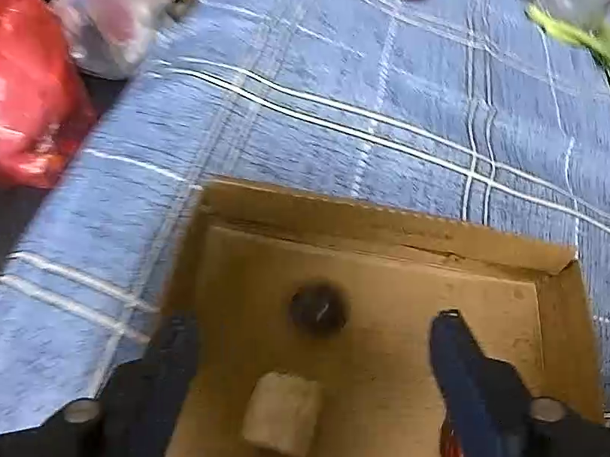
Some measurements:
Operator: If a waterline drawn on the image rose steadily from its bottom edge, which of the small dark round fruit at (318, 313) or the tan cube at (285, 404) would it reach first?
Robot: the tan cube
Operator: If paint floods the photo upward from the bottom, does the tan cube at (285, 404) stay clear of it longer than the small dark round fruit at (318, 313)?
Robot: no
